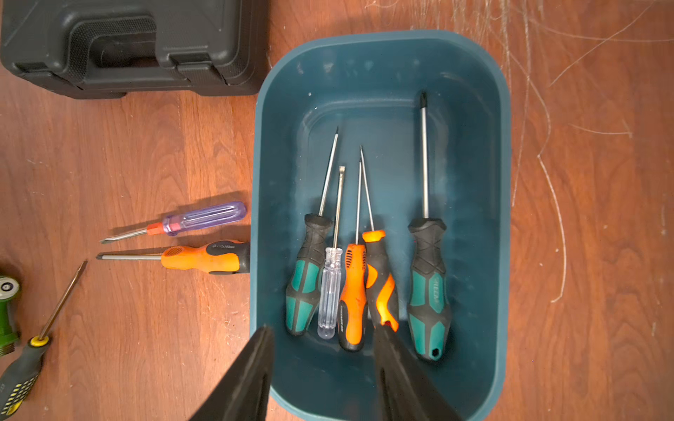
the shallow teal-blue plastic storage box at pixel 352,82 vertical alignment error from the gripper axis, hand camera	Up: 0.09 meters.
